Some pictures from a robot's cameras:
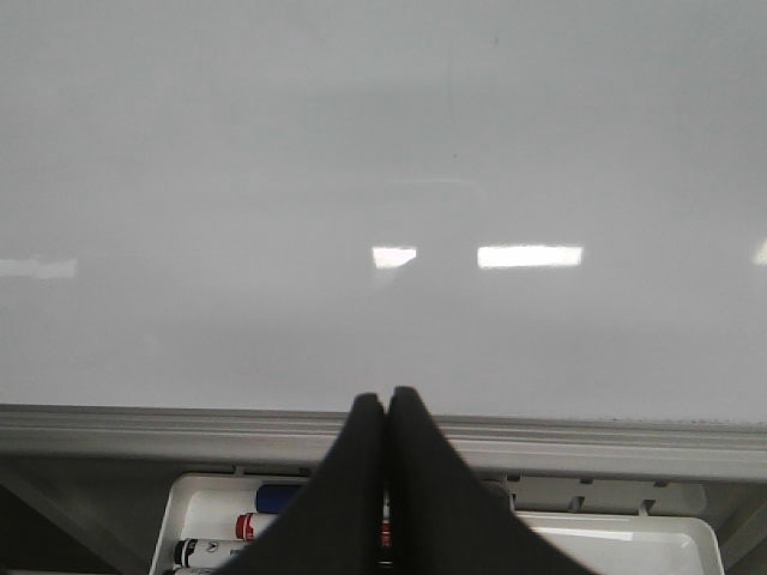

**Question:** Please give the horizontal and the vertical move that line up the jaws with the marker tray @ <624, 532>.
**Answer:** Right 0.140 m / down 0.192 m.

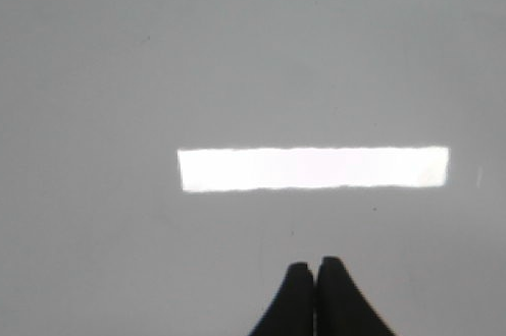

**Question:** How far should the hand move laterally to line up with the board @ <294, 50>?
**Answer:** Left 0.012 m.

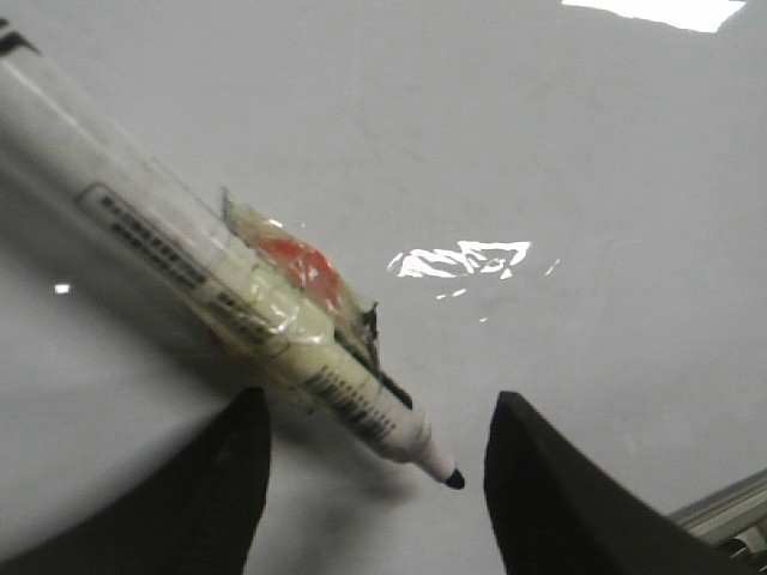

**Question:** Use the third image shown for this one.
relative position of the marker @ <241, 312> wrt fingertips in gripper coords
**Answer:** Left 0.024 m / up 0.028 m / back 0.005 m.

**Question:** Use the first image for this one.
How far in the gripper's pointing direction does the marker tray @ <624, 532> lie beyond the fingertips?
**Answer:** About 0.171 m.

